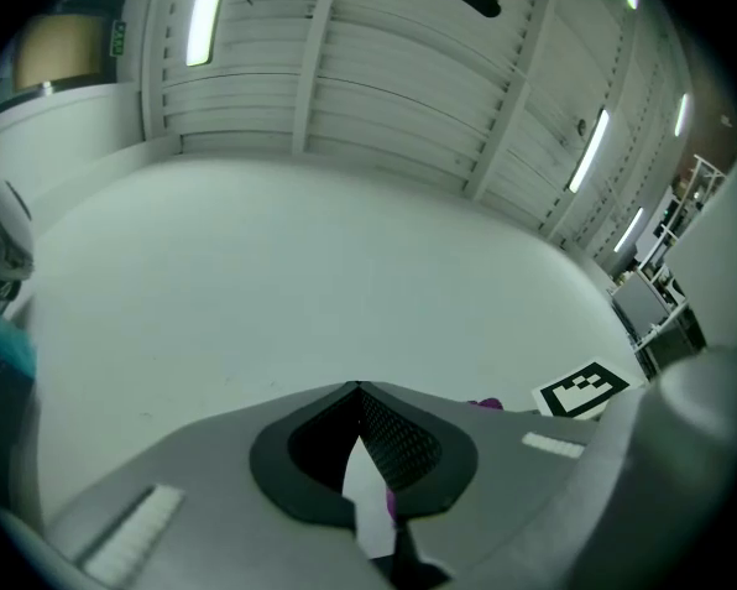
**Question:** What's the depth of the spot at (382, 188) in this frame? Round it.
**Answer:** Looks like 42 inches.

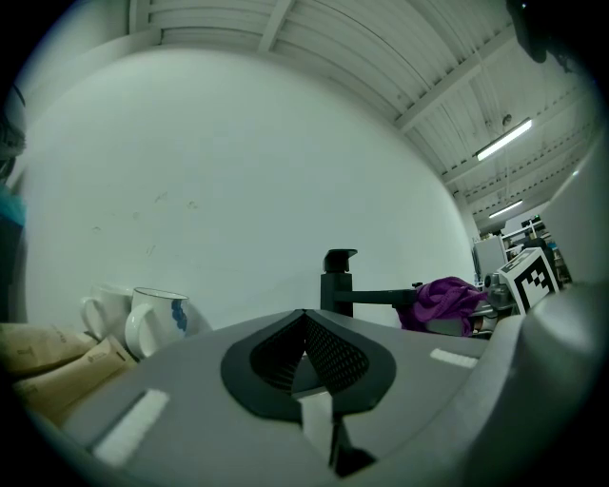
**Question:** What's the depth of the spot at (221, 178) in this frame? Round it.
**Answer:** Looks like 10 inches.

